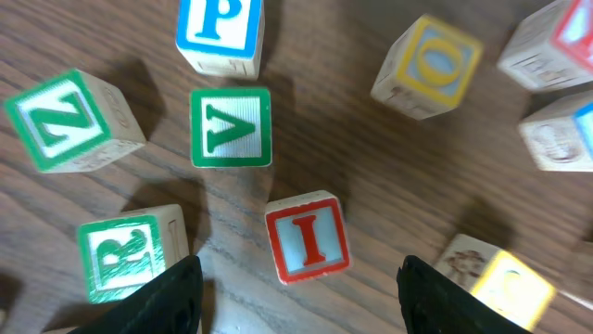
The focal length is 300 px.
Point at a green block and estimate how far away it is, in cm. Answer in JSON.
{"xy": [232, 111], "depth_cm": 11.3}
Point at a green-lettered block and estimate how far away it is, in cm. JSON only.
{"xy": [70, 116], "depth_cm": 10.9}
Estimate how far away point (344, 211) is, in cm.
14.8
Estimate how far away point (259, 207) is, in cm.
14.5
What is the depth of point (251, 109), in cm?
11.4
